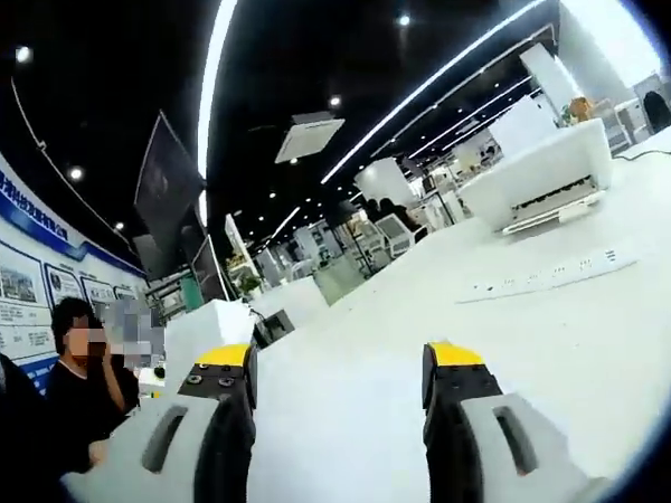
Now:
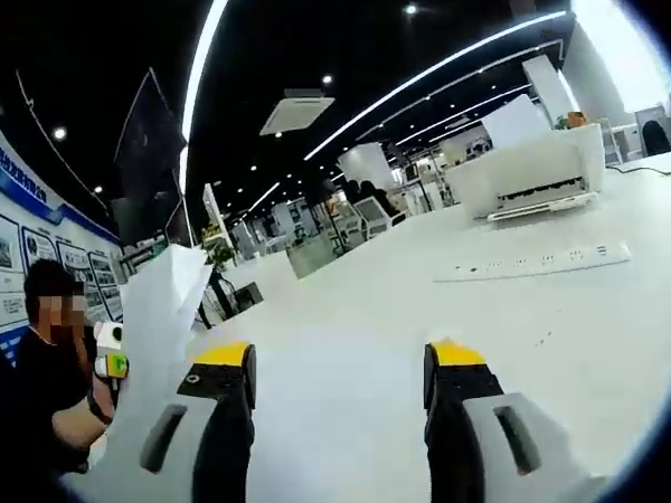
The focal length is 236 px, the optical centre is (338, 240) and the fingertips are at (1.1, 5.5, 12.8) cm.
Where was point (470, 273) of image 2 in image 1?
[488, 292]
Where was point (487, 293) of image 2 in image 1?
[503, 310]
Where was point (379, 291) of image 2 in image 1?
[406, 314]
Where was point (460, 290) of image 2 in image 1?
[479, 309]
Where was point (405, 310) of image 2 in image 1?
[430, 331]
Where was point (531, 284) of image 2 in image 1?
[544, 298]
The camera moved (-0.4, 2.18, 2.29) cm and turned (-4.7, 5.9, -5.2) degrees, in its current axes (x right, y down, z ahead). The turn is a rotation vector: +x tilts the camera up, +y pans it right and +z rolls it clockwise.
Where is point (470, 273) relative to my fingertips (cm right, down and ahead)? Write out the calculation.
Same point in image 1: (488, 292)
Lens distortion: too large to triangulate
Depth by eye ≈ 29.4 cm
Right of the camera ≈ 18.5 cm
Down from the camera ≈ 4.7 cm
Offset = (right, down, depth) - fingertips = (18.5, 4.7, 29.4) - (1.1, 5.5, 12.8) = (17.4, -0.8, 16.6) cm
Between the fingers? no
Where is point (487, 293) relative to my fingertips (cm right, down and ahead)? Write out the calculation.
Same point in image 1: (503, 310)
Lens distortion: too large to triangulate
Depth by eye ≈ 22.8 cm
Right of the camera ≈ 17.1 cm
Down from the camera ≈ 6.2 cm
Offset = (right, down, depth) - fingertips = (17.1, 6.2, 22.8) - (1.1, 5.5, 12.8) = (16.0, 0.7, 10.0) cm
Between the fingers? no
